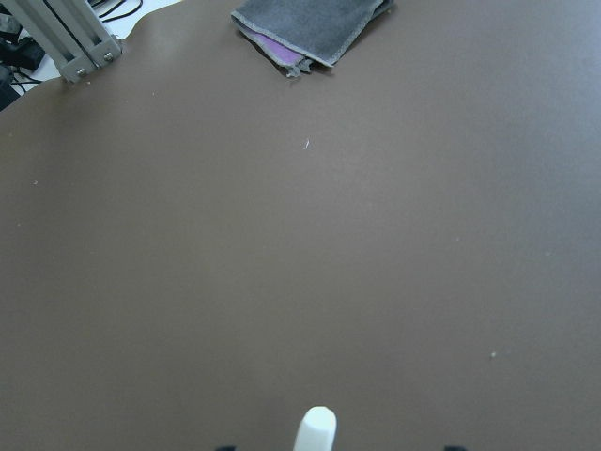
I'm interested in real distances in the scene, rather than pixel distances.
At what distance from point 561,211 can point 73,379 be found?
0.366 metres

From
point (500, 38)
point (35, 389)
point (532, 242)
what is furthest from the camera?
point (500, 38)

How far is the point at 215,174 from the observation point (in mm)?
375

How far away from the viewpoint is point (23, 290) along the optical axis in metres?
0.364

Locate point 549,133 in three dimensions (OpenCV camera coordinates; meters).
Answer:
(0.185, -0.067, 0.323)

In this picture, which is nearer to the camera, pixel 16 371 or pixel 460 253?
pixel 460 253

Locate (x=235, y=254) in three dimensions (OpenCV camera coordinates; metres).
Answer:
(-0.051, 0.023, 0.336)

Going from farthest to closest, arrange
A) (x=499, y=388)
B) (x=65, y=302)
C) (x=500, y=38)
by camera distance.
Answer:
(x=500, y=38) > (x=65, y=302) > (x=499, y=388)

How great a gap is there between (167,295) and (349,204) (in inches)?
6.14

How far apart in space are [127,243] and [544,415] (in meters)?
0.320

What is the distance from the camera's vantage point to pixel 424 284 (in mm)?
293

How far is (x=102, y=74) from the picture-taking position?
0.470 m

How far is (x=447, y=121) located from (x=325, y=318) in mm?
185

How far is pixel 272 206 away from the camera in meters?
0.347

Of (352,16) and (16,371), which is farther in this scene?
(352,16)

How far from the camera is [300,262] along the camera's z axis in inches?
12.61

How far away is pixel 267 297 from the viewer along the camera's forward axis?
1.029 feet

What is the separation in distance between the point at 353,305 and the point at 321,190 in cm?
9.7

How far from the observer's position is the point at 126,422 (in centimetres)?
29.5

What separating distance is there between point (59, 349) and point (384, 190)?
0.277 meters

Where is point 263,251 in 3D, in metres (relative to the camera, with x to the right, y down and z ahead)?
(-0.029, 0.021, 0.331)

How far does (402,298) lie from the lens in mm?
292

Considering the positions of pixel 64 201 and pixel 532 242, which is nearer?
pixel 532 242
